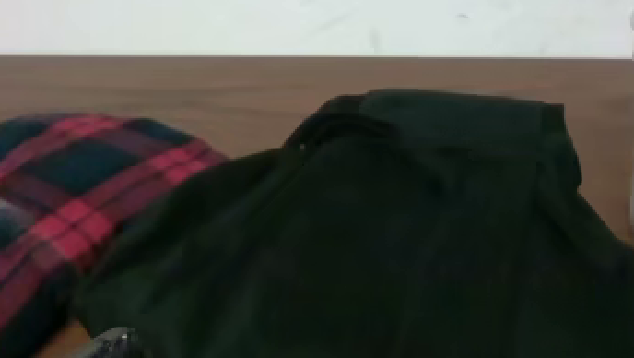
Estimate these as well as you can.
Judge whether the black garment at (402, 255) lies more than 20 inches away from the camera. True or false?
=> False
